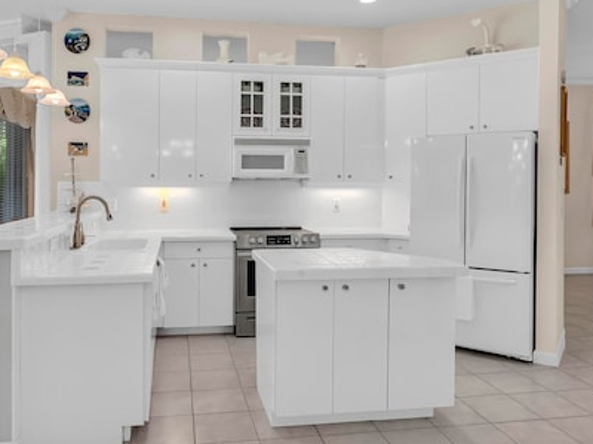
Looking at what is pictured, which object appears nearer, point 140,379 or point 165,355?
point 140,379

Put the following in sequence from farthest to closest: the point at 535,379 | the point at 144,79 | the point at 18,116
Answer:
the point at 18,116 → the point at 144,79 → the point at 535,379

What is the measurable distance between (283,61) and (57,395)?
11.8 ft

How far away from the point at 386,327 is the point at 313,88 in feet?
9.51

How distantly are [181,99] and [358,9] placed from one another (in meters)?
1.80

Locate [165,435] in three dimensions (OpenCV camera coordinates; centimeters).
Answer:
(-70, 113, 300)

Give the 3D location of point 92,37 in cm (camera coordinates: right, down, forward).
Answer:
(-189, -171, 501)

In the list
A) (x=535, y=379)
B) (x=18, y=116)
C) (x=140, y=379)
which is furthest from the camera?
(x=18, y=116)

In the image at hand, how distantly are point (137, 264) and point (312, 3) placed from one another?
2.93 meters

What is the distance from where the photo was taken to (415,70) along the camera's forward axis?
16.6ft

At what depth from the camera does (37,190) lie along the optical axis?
5033mm

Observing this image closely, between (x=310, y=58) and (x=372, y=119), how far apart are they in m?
0.95

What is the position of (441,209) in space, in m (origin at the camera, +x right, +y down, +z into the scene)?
(1.17, -0.11, 4.55)

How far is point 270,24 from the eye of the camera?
17.6 feet

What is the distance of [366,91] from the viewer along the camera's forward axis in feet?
17.5

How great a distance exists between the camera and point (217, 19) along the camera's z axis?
5.22m

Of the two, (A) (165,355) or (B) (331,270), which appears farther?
(A) (165,355)

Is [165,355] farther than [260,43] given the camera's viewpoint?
No

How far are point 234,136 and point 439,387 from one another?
2961 mm

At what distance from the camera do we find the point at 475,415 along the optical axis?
10.9 feet

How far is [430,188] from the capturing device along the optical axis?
15.0ft

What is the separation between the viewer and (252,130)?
203 inches

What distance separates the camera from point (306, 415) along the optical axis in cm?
301
